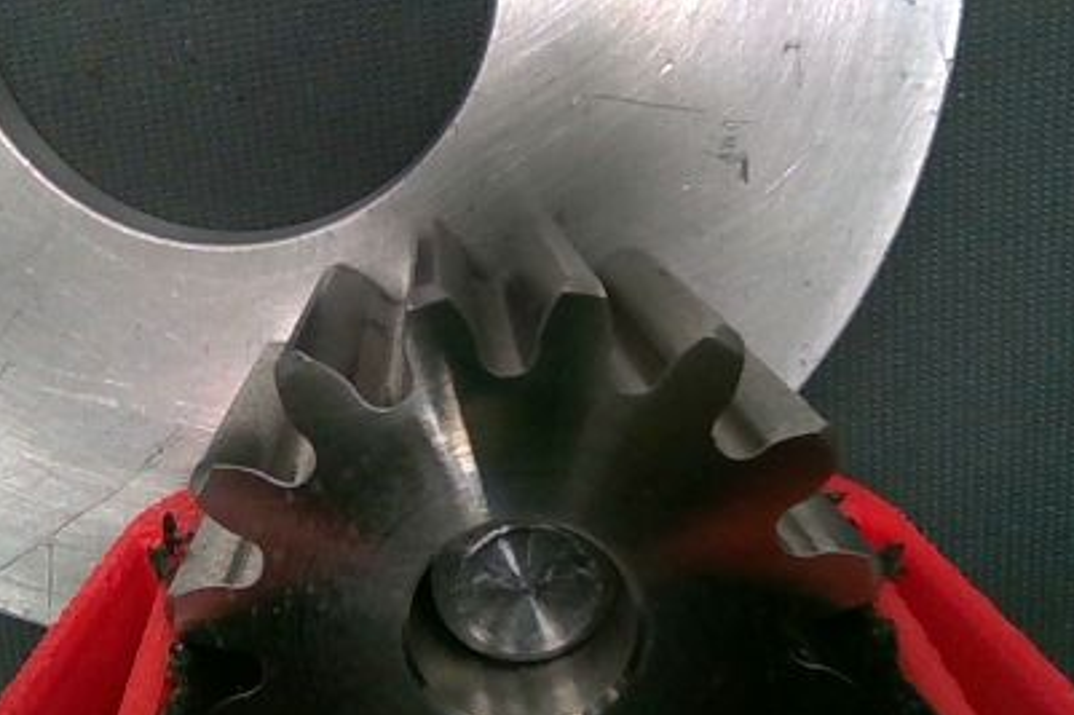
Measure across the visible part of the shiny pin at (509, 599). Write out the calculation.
Physical span ~ 1.3 cm
Edges: (446, 627), (609, 557)
Apparent span = sqrt((609 - 446)**2 + (627 - 557)**2) = 177 px
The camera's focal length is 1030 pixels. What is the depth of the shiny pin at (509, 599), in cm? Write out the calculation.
Distance = focal length * physical span / apparent span = 1030 * 1.3 / 177 = 7.6 cm
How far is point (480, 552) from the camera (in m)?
0.073
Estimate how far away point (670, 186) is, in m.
0.102
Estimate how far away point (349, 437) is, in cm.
6.9
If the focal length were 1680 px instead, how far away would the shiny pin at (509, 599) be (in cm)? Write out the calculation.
Distance = focal length * physical span / apparent span = 1680 * 1.3 / 177 = 12.3 cm
